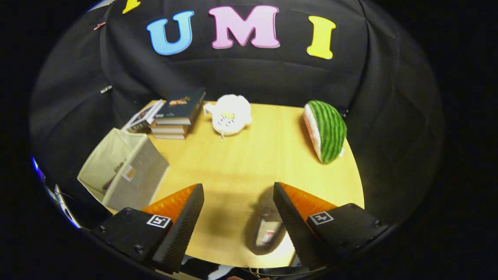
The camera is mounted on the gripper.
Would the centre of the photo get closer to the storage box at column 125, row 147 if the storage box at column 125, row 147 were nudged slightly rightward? Yes
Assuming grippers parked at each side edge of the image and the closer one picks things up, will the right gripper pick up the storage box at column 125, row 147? No
